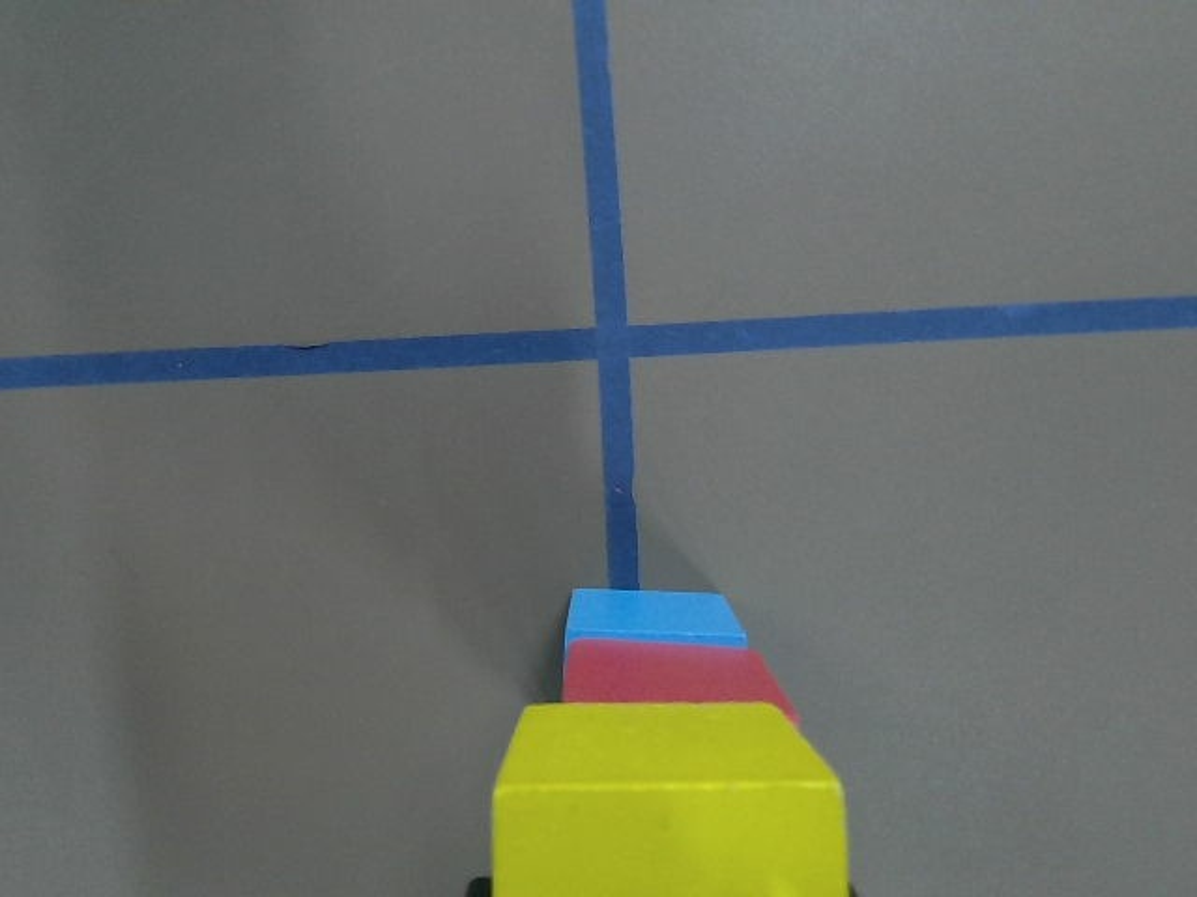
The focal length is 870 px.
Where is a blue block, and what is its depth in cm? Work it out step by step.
Location: (692, 617)
Edges: (567, 619), (733, 616)
Span in the image = sqrt((733 - 567)**2 + (619 - 616)**2) = 166 px
Actual span ~ 4.8 cm
Distance = focal length * actual span / span in the image = 870 * 4.8 / 166 = 25.2 cm
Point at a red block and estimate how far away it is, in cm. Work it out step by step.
Location: (608, 671)
Edges: (565, 666), (779, 687)
Span in the image = sqrt((779 - 565)**2 + (687 - 666)**2) = 215 px
Actual span ~ 5.0 cm
Distance = focal length * actual span / span in the image = 870 * 5.0 / 215 = 20.2 cm
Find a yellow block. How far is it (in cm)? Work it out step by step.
Location: (621, 798)
Edges: (494, 799), (842, 799)
Span in the image = 842 - 494 = 348 px
Actual span ~ 5.3 cm
Distance = focal length * actual span / span in the image = 870 * 5.3 / 348 = 13.2 cm
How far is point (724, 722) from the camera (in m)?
0.155
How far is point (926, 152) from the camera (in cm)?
26.7
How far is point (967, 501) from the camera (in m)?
0.274
